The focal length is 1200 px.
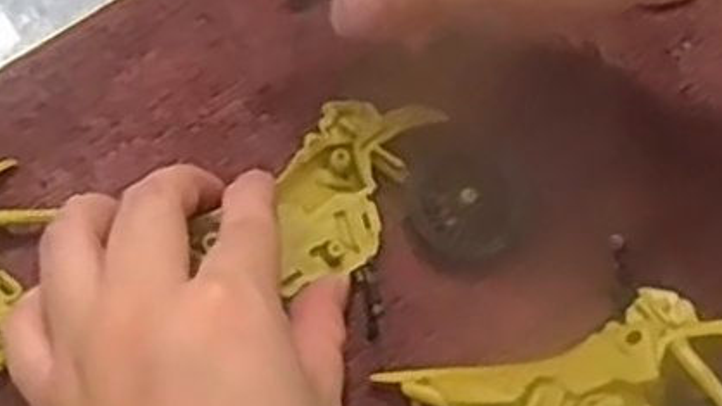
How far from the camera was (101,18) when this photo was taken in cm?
39.4

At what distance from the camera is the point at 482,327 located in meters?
0.36

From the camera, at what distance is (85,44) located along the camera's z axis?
389mm

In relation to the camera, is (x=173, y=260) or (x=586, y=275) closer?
(x=173, y=260)

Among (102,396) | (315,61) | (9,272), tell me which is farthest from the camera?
(315,61)

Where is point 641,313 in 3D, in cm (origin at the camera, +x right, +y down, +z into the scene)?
(7.7, 3.0, 33.1)

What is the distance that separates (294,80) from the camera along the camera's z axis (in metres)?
0.39

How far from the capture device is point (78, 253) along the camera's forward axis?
0.32m

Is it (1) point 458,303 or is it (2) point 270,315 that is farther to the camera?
(1) point 458,303

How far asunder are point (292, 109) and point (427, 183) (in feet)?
0.16

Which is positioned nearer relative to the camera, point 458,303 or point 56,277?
point 56,277

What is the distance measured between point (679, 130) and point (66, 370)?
205 mm

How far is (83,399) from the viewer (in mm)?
294

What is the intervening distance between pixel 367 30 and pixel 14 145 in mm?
118

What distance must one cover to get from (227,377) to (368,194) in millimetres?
104

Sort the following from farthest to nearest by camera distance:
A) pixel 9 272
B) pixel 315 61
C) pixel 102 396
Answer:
pixel 315 61, pixel 9 272, pixel 102 396

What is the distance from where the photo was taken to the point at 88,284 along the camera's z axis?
30.9 centimetres

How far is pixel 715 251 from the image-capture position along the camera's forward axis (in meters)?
0.38

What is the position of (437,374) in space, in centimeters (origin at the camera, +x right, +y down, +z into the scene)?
(2.2, 4.8, 33.9)

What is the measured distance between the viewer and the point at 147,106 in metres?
0.38

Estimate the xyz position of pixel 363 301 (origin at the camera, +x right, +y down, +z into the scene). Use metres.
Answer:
(0.001, 0.030, 0.359)

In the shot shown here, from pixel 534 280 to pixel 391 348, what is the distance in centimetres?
5.0

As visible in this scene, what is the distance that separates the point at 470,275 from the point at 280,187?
0.06 m
